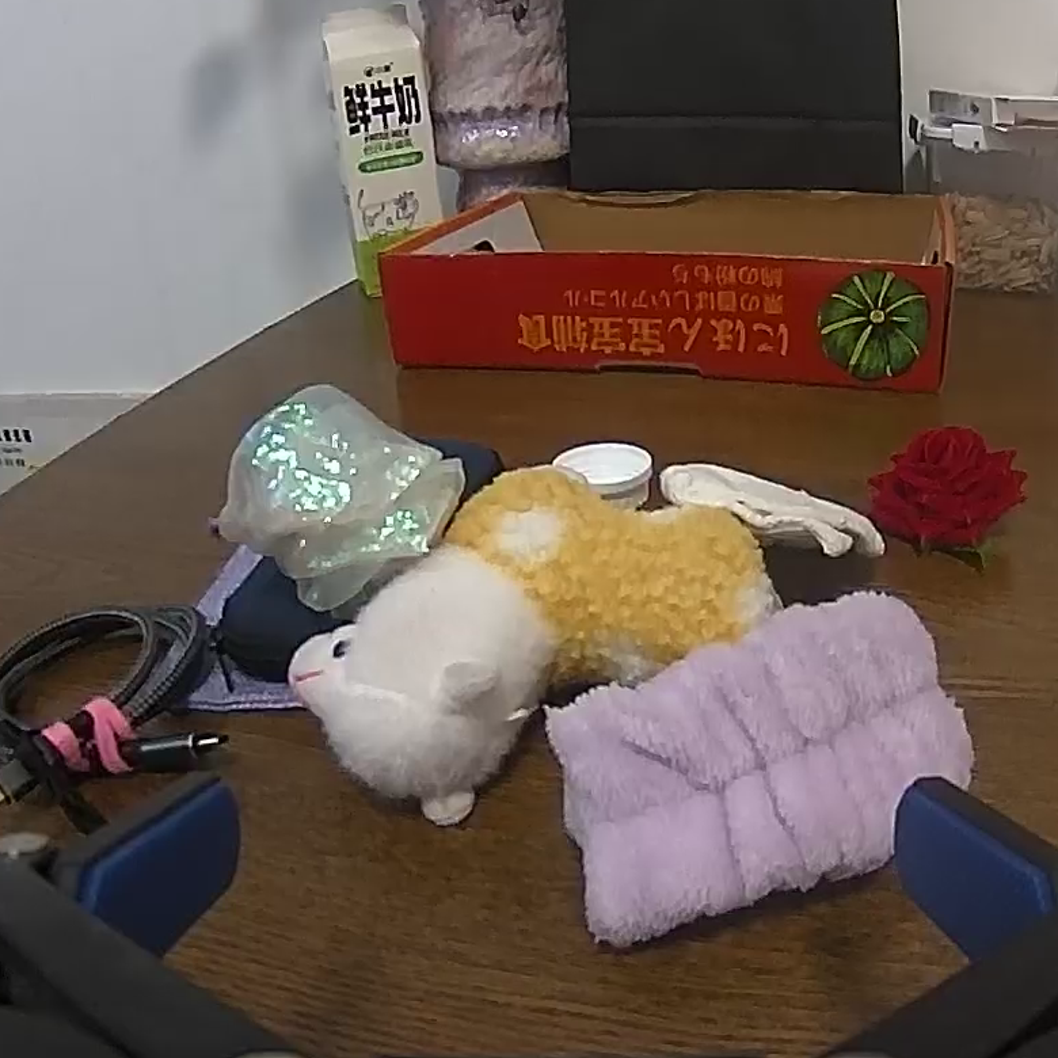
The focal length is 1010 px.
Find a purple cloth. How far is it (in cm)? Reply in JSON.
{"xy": [758, 765], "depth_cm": 20.8}
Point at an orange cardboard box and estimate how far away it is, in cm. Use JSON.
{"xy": [767, 288], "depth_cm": 49.4}
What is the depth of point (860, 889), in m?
0.219
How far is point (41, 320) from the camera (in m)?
1.108
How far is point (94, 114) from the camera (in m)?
0.947
